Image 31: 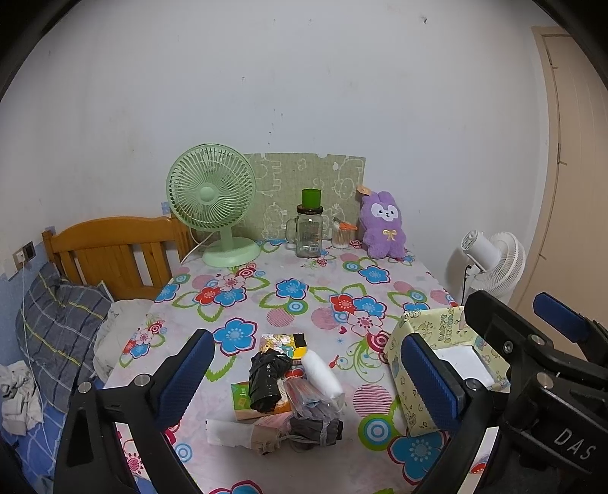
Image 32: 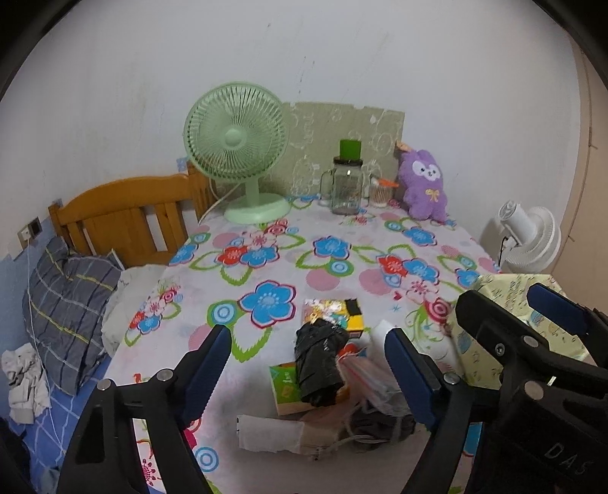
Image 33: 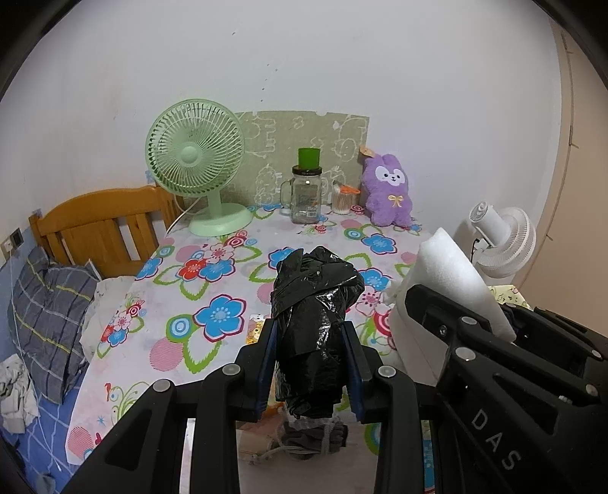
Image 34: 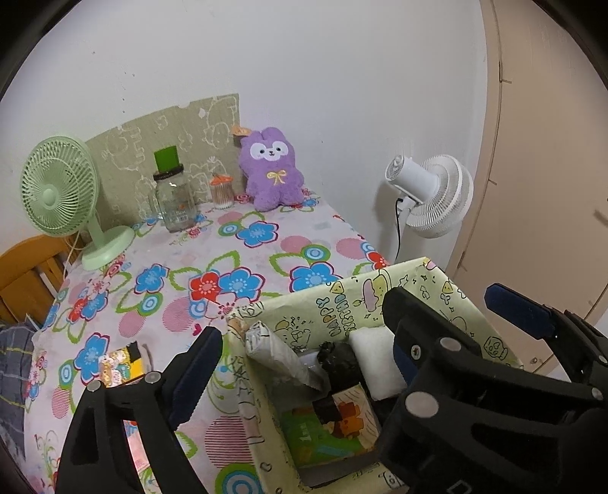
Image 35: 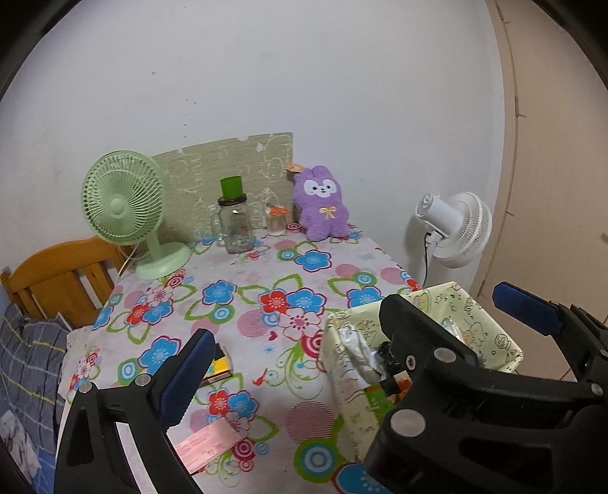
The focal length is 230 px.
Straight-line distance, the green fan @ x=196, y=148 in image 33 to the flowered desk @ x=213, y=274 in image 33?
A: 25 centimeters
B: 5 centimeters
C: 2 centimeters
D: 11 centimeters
A
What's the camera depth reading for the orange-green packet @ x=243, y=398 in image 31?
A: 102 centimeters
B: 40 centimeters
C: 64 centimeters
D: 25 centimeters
D
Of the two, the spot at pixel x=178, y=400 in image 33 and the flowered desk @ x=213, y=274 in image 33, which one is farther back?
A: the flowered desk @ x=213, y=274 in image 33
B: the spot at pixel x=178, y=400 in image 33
A
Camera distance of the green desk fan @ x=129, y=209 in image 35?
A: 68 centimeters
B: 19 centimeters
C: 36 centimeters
C
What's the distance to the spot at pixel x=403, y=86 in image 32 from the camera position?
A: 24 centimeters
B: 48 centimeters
B
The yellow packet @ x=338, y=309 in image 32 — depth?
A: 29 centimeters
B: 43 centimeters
A
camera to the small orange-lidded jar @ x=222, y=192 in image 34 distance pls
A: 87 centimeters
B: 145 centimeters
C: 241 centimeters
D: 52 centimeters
D
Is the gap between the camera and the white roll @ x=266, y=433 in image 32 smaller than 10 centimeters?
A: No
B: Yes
A
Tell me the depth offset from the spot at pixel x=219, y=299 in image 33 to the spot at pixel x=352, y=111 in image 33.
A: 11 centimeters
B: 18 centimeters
B
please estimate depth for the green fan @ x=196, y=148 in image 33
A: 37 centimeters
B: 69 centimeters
A
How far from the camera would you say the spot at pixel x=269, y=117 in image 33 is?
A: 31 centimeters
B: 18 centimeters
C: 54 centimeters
C
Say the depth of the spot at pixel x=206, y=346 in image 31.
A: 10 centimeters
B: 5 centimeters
A
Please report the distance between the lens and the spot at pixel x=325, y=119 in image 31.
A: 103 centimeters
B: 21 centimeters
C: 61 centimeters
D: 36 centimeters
C
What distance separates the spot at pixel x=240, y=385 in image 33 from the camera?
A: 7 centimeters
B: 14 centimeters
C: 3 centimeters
A
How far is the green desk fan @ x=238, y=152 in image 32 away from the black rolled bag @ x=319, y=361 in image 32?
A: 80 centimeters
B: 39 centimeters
B
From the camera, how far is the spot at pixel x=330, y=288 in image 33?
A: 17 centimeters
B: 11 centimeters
B
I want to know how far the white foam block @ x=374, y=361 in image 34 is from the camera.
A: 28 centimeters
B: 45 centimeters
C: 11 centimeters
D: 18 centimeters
D
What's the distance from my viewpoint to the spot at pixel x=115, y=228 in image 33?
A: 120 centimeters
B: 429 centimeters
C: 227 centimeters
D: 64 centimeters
D
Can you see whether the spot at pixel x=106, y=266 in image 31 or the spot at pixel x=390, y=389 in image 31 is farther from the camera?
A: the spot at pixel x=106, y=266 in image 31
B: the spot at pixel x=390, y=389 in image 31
A
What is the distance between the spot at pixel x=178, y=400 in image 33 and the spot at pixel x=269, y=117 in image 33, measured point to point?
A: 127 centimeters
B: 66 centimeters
B
